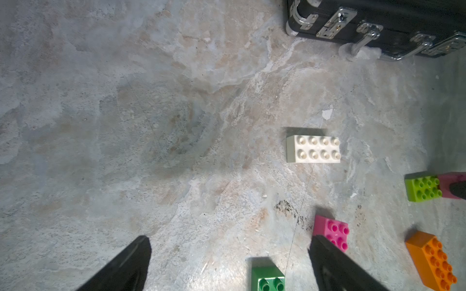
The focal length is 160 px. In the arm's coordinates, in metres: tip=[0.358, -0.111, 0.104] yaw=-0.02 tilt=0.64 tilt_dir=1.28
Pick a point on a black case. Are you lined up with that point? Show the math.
Black case: pixel (406, 17)
Going straight down, the gripper lands at: (213, 207)
Error right in the picture ≈ 0.233 m
Error up in the picture ≈ 0.215 m
Picture right, in the arm's axes = (cos(yaw), sin(yaw)) = (cos(-0.02), sin(-0.02)) = (1.000, -0.020)
Picture up, in the arm's axes = (-sin(yaw), cos(yaw)) = (0.020, 1.000)
Move = error right × picture right + error up × picture up = 0.233 × (1.000, -0.020) + 0.215 × (0.020, 1.000) = (0.237, 0.210) m
Target = tip + move = (0.358, -0.111) + (0.237, 0.210) = (0.595, 0.099) m
Length of the move = √(0.237² + 0.210²) = 0.317 m
Lined up (within 0.02 m)? 0.317 ≥ 0.02, so no
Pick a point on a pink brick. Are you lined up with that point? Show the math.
Pink brick: pixel (334, 229)
Going straight down, the gripper lands at: (213, 207)
Error right in the picture ≈ 0.142 m
Error up in the picture ≈ -0.027 m
Picture right, in the arm's axes = (cos(yaw), sin(yaw)) = (cos(-0.02), sin(-0.02)) = (1.000, -0.020)
Picture up, in the arm's axes = (-sin(yaw), cos(yaw)) = (0.020, 1.000)
Move = error right × picture right + error up × picture up = 0.142 × (1.000, -0.020) + (-0.027) × (0.020, 1.000) = (0.141, -0.030) m
Target = tip + move = (0.358, -0.111) + (0.141, -0.030) = (0.499, -0.141) m
Length of the move = √(0.141² + (-0.030)²) = 0.144 m
Lined up (within 0.02 m)? 0.144 ≥ 0.02, so no
